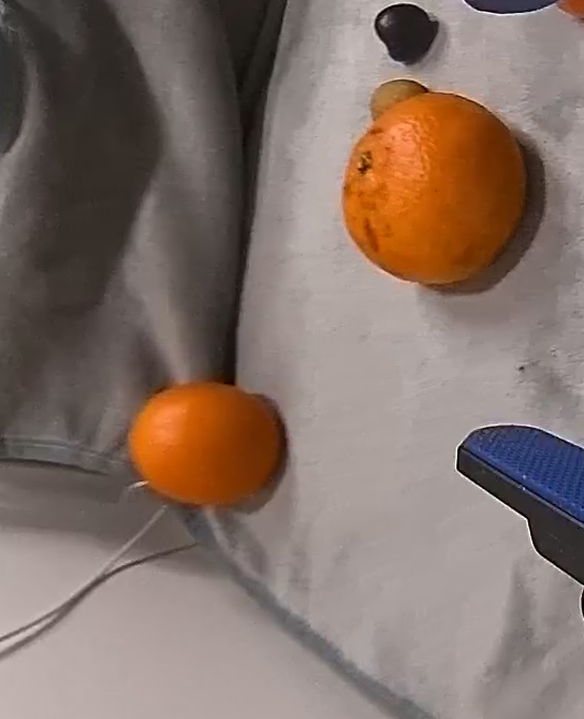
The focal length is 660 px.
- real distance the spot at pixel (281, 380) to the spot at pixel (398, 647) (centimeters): 15.0
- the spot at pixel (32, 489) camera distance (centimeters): 40.1
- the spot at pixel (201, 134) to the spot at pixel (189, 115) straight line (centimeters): 1.3
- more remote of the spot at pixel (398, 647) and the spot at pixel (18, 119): spot at pixel (18, 119)
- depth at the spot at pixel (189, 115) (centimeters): 35.4
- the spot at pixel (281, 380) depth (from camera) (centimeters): 34.6
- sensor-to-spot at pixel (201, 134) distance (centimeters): 35.6
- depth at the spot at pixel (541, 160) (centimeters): 22.6
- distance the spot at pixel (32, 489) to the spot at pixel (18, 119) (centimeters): 23.1
